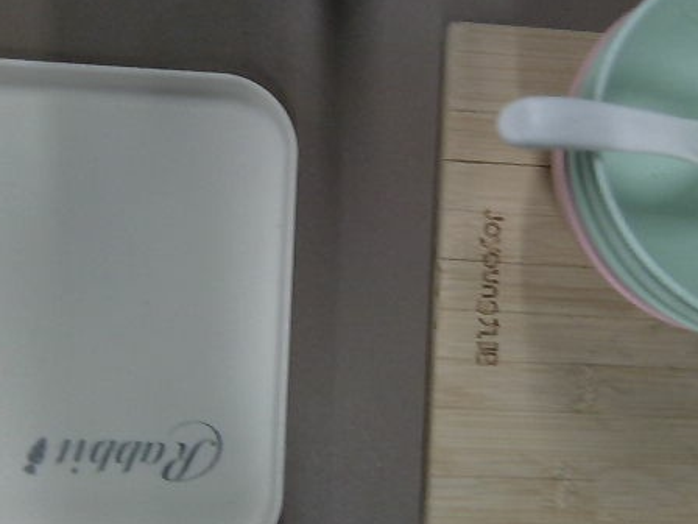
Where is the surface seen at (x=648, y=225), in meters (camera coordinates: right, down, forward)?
(0.111, -0.013, 0.263)

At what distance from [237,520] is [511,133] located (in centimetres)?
22.5

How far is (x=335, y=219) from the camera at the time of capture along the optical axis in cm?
34.0

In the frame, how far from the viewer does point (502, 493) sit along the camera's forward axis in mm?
335

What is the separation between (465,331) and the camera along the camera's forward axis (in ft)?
1.077

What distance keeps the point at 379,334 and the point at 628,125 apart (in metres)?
0.161

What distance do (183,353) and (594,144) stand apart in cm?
21.0

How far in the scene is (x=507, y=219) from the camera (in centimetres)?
32.6

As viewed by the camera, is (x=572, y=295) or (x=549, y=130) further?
(x=572, y=295)

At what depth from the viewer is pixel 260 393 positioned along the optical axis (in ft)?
1.123

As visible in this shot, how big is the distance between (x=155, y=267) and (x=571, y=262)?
192 mm

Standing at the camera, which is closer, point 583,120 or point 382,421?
point 583,120

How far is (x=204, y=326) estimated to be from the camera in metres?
0.341

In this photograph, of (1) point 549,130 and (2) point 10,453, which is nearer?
(1) point 549,130

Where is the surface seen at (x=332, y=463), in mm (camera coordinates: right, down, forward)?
(-7, 94, 345)

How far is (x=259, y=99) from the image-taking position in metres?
0.335

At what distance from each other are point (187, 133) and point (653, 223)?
0.207m

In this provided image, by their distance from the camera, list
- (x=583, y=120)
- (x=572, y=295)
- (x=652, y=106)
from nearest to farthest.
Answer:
(x=583, y=120), (x=652, y=106), (x=572, y=295)

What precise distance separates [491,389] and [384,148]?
122 mm

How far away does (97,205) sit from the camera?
0.336 metres

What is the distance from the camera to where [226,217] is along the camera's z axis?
0.338m

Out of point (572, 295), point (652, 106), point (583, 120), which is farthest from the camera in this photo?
point (572, 295)

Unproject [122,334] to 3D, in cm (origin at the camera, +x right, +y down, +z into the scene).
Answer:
(-10.4, 3.3, 34.0)
